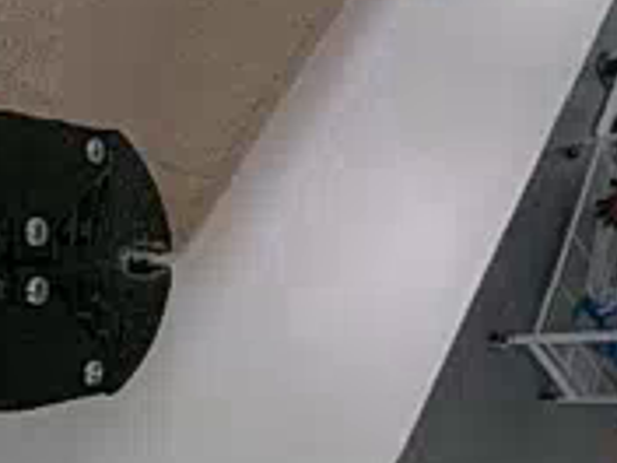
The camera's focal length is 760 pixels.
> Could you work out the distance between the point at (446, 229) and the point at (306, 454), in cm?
About 16.0 cm.
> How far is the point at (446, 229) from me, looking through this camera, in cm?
44.2 cm or so.
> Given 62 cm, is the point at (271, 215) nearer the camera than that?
Yep
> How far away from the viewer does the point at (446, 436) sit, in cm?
I'd estimate 162.6 cm.
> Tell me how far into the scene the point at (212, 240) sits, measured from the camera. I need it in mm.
341 mm or so.
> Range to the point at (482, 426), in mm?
Roughly 1702 mm.
